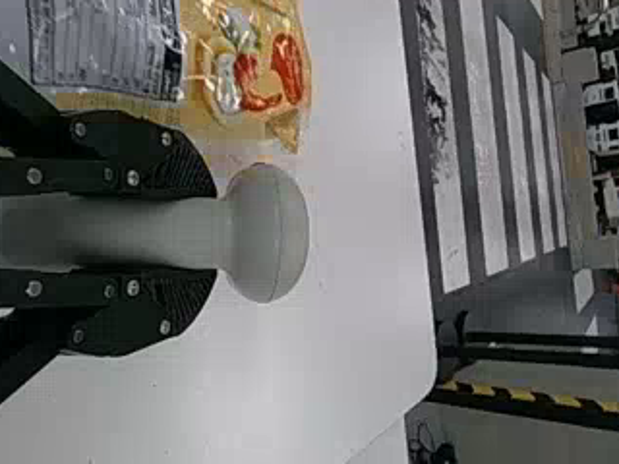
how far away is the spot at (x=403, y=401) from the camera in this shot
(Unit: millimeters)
466 mm, roughly.

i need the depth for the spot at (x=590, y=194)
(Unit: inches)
253.5 in or so.

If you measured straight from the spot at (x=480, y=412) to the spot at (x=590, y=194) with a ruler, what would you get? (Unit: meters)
That's roughly 6.004 m.

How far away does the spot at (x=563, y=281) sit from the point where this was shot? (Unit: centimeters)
Somewhere near 497.1 cm.

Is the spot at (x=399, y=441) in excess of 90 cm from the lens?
No.

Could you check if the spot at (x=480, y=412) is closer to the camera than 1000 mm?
No.

